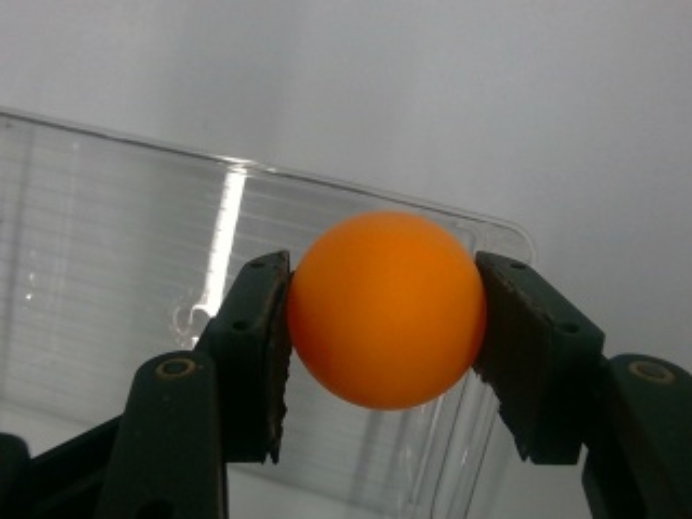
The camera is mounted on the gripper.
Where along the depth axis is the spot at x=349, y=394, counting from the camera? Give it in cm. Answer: 8.3 cm
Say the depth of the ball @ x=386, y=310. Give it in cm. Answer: 7.8 cm
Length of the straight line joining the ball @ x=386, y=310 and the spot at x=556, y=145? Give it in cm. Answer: 16.5 cm
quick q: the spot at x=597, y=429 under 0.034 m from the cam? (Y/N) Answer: N
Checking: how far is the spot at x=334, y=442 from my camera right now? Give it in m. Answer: 0.239 m
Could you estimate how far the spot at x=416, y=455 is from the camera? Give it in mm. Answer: 234 mm
